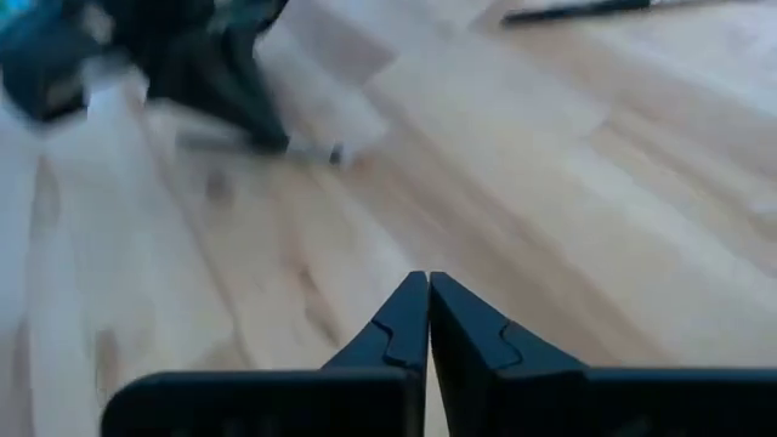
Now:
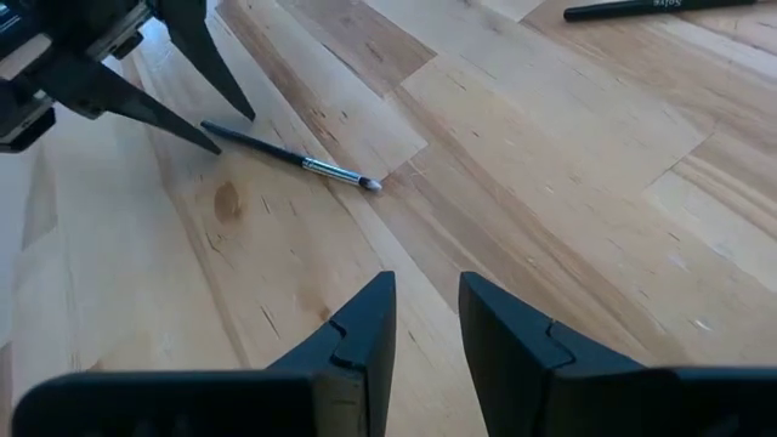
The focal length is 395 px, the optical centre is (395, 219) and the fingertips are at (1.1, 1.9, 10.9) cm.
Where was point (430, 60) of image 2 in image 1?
[394, 59]
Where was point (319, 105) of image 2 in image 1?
[299, 100]
